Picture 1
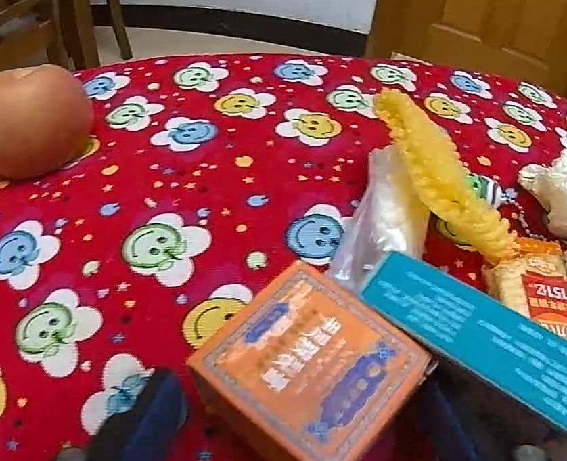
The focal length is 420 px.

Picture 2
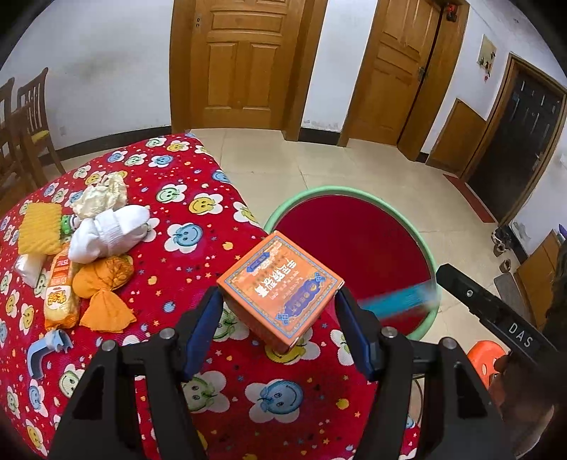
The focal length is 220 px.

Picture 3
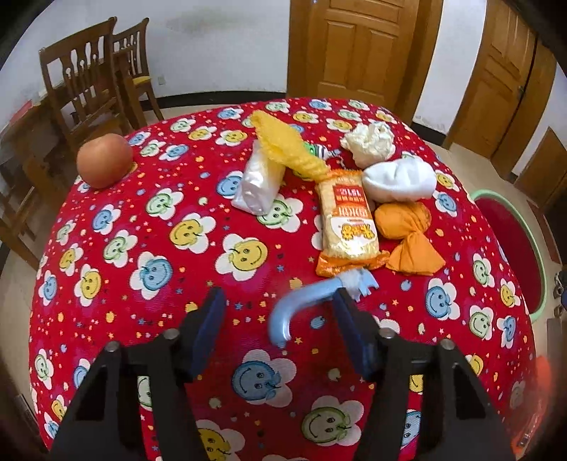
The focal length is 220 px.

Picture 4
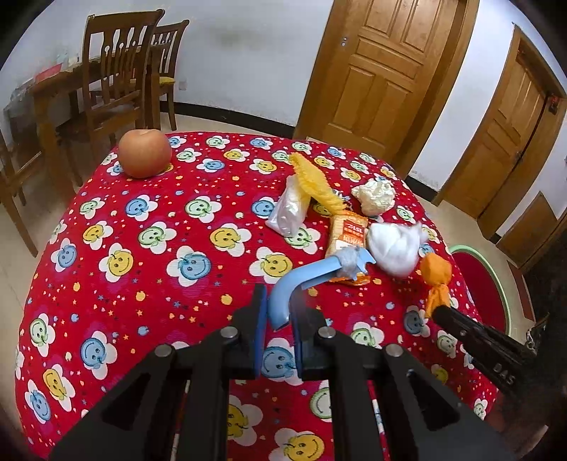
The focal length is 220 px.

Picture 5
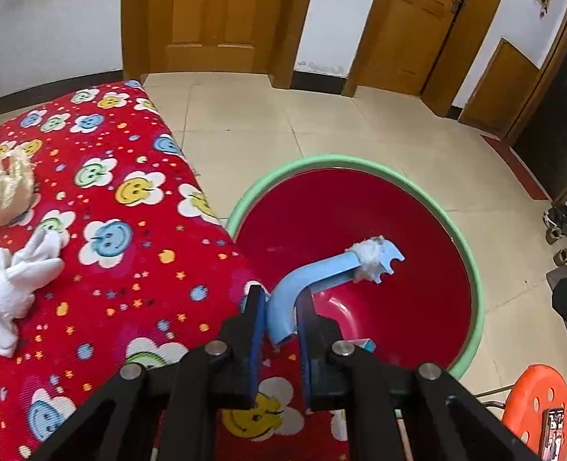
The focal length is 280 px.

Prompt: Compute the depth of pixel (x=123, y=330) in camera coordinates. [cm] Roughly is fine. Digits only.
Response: 12

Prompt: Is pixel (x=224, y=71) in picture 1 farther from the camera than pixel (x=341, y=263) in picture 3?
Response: Yes.

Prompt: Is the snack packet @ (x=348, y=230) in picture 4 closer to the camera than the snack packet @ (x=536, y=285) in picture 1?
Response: No.

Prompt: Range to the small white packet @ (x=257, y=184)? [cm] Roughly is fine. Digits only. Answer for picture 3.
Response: 15

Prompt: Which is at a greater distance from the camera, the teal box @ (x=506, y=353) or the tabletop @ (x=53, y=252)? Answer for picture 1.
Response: tabletop

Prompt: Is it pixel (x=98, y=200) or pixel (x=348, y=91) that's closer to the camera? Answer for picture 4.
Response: pixel (x=98, y=200)

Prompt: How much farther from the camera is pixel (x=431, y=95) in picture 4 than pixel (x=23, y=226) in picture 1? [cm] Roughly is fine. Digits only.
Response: 90

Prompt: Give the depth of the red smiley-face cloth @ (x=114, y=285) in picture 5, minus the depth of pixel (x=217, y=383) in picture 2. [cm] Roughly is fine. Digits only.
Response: 2

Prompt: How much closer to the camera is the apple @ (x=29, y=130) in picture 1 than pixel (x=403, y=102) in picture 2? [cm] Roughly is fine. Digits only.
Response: 144

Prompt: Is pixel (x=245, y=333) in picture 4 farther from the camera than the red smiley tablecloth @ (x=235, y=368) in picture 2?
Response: No.

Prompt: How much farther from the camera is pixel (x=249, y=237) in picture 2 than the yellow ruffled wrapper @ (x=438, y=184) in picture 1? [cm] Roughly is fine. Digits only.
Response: 6

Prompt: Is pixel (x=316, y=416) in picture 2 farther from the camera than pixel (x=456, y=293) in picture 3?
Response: No.

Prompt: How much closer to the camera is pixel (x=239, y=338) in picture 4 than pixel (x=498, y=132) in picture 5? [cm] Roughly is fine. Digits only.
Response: 200

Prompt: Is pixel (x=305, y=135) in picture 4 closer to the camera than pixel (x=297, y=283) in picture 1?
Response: No.

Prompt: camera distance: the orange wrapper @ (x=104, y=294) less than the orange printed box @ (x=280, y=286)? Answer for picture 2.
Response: No.

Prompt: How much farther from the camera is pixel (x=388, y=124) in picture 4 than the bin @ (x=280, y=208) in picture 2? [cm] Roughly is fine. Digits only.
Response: 119

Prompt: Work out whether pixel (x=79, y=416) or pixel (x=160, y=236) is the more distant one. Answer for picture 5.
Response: pixel (x=160, y=236)

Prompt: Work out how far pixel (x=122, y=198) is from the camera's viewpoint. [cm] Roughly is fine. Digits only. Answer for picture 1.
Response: 20

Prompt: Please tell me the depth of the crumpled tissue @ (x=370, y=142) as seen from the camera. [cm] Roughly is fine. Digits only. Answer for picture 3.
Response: 17

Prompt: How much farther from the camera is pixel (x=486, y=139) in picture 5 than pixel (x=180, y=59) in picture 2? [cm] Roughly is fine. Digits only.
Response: 88

